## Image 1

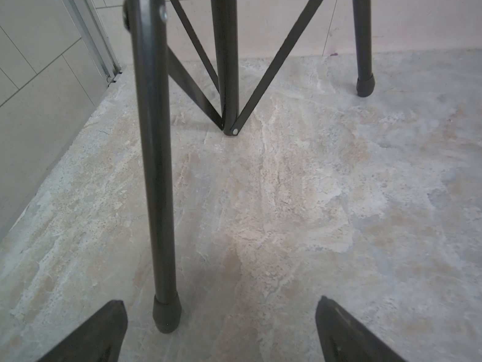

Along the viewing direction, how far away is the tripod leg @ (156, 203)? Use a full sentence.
The camera is separated from the tripod leg @ (156, 203) by 9.3 centimeters.
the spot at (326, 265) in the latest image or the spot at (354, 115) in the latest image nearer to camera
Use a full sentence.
Between the spot at (326, 265) in the latest image and the spot at (354, 115) in the latest image, the one that comes first in depth is the spot at (326, 265) in the latest image.
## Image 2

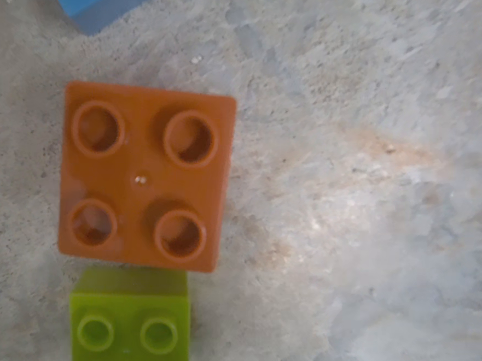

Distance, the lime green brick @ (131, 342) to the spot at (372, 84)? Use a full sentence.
The 3D distance between the lime green brick @ (131, 342) and the spot at (372, 84) comes to 8.7 centimeters.
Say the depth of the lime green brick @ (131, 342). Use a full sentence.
The range from the camera to the lime green brick @ (131, 342) is 8.6 centimeters.
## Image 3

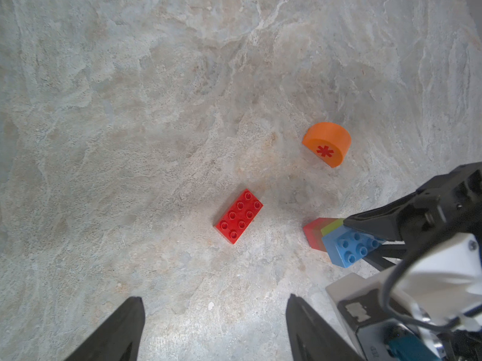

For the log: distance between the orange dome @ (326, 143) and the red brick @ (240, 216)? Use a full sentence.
Going straight from the orange dome @ (326, 143) to the red brick @ (240, 216) covers 15.8 centimeters.
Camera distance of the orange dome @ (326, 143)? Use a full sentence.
Measured from the camera, the orange dome @ (326, 143) is 30.3 centimeters away.
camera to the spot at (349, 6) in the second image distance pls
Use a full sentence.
The depth of the spot at (349, 6) in the second image is 10.2 centimeters.
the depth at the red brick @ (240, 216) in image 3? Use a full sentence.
The red brick @ (240, 216) in image 3 appears at a camera distance of 25.4 centimeters.
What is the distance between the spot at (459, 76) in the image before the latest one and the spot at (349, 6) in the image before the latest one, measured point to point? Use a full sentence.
The real-world distance between the spot at (459, 76) in the image before the latest one and the spot at (349, 6) in the image before the latest one is approximately 3.3 centimeters.
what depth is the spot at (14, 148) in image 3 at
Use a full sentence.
Looking through the camera, the spot at (14, 148) in image 3 is about 20.3 centimeters away.
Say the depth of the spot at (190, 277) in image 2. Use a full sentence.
The camera's distance to the spot at (190, 277) in image 2 comes out to 10.5 centimeters.
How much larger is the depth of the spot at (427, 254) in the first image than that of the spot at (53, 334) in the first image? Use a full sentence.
The front-to-back separation from the spot at (53, 334) in the first image back to the spot at (427, 254) in the first image is 3.3 centimeters.
